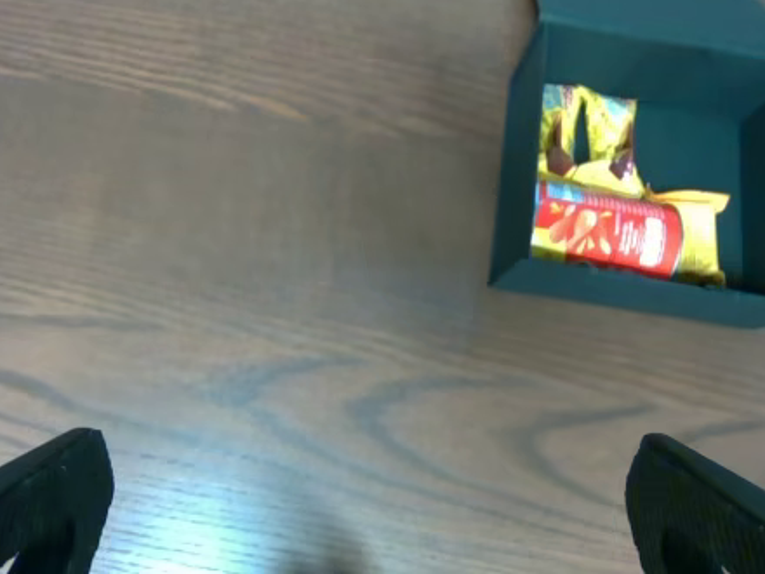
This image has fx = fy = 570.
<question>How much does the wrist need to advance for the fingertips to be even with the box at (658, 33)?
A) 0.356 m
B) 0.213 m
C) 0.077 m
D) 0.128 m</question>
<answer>A</answer>
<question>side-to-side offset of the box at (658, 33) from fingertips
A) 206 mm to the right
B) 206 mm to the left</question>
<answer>A</answer>
